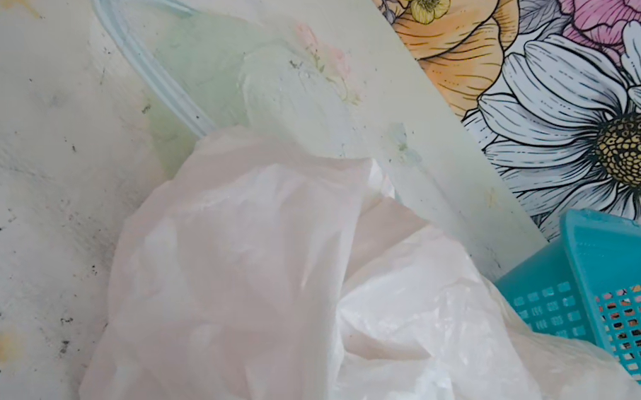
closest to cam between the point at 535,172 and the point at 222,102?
When the point at 535,172 and the point at 222,102 are compared by distance to the camera, the closer is the point at 222,102.

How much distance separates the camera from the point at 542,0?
The depth of the point at 542,0 is 20.0 inches.

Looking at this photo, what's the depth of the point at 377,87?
The point at 377,87 sits 18.5 inches from the camera.

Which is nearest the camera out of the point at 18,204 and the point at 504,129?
Between the point at 18,204 and the point at 504,129, the one closer to the camera is the point at 18,204.

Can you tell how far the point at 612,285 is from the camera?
From the lens, the point at 612,285 is about 21.1 inches away.

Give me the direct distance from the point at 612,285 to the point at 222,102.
The distance separating the point at 612,285 and the point at 222,102 is roughly 18.4 inches.

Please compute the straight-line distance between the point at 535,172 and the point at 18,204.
Straight-line distance, the point at 535,172 to the point at 18,204: 22.0 inches.

